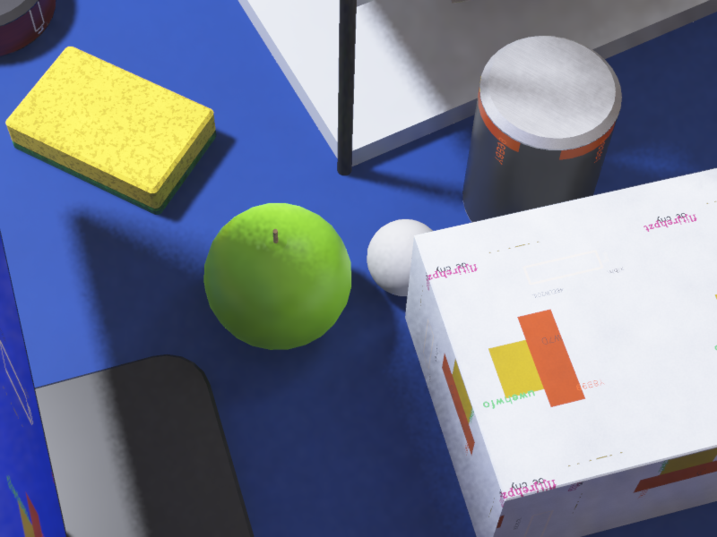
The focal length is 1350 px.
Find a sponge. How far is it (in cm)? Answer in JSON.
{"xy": [112, 129], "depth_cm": 78.1}
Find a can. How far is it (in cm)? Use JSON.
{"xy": [539, 127], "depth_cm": 68.4}
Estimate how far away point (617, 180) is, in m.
0.802
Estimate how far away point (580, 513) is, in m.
0.654
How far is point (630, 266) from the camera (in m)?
0.668
